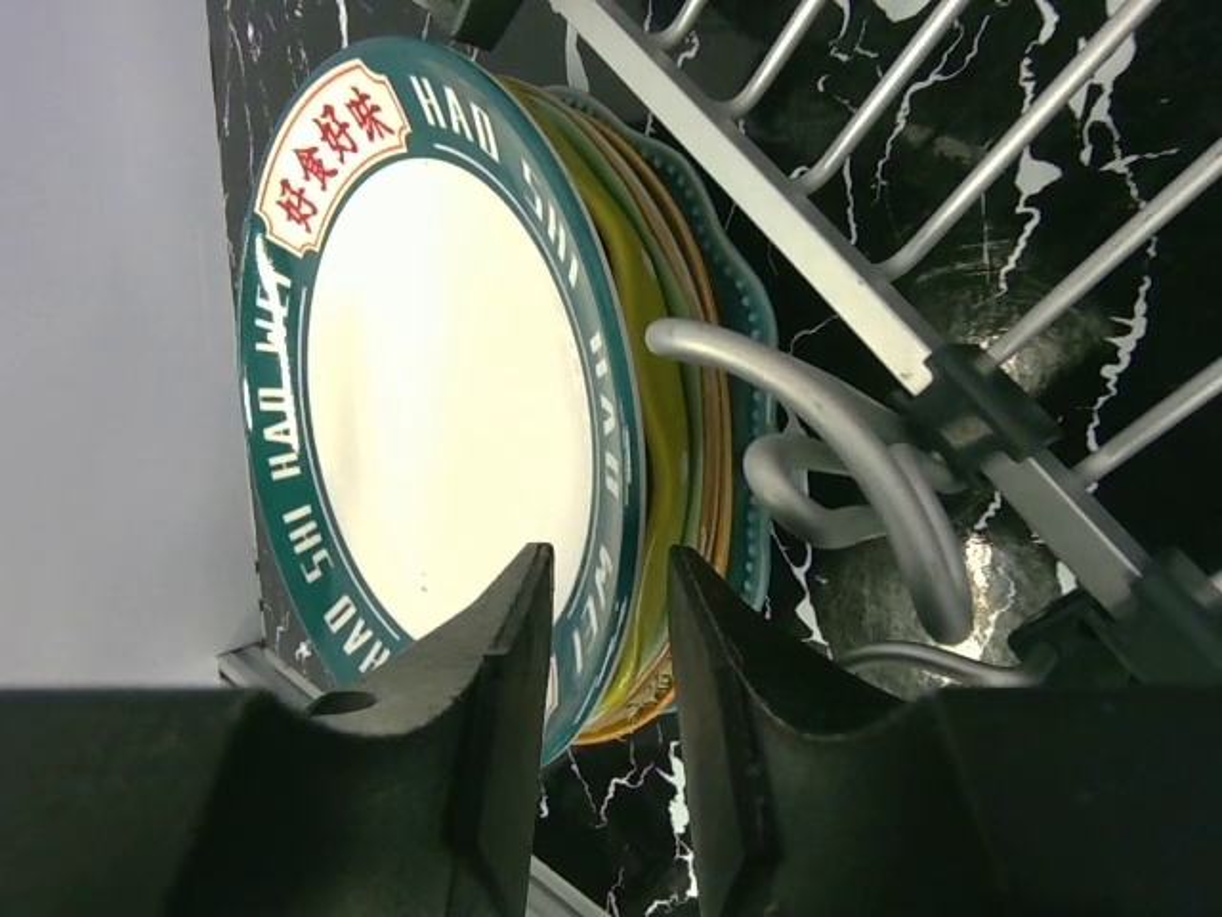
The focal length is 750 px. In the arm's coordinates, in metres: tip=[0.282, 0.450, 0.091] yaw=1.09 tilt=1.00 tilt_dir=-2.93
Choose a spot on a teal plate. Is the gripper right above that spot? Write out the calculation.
Teal plate: at (440, 386)
Spot straight below the gripper: (621, 560)
Gap right in the picture ≈ -0.094 m
Gap up in the picture ≈ 0.032 m
Picture right, in the arm's axes = (cos(yaw), sin(yaw)) = (cos(1.09), sin(1.09)) = (0.462, 0.887)
Picture up, in the arm's axes = (-sin(yaw), cos(yaw)) = (-0.887, 0.462)
Move = gap right · picture right + gap up · picture up = -0.094 · (0.462, 0.887) + 0.032 · (-0.887, 0.462) = (-0.072, -0.069) m
Goal = tip + move = (0.282, 0.450) + (-0.072, -0.069) = (0.210, 0.381) m
Distance to move = √((-0.072)² + (-0.069)²) = 0.100 m
Lined up (within 0.02 m)? 0.100 ≥ 0.02, so no
